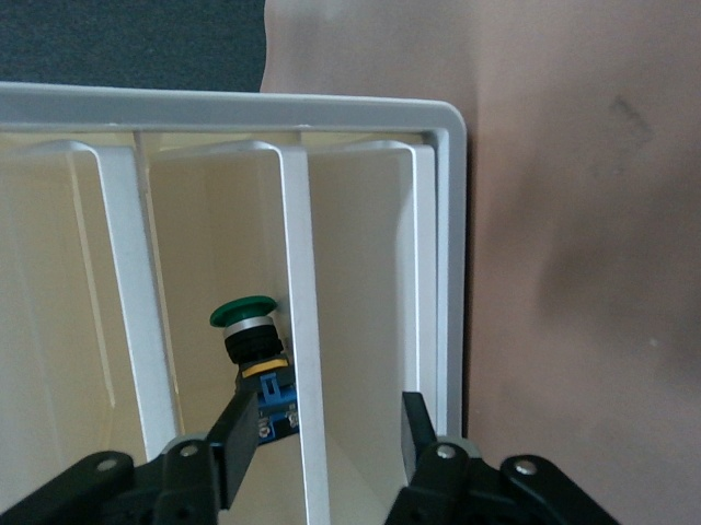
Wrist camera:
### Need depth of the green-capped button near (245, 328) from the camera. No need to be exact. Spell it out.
nine inches

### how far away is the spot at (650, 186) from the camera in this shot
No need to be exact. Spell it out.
five inches

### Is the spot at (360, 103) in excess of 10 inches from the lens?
no

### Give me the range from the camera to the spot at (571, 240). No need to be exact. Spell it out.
seven inches

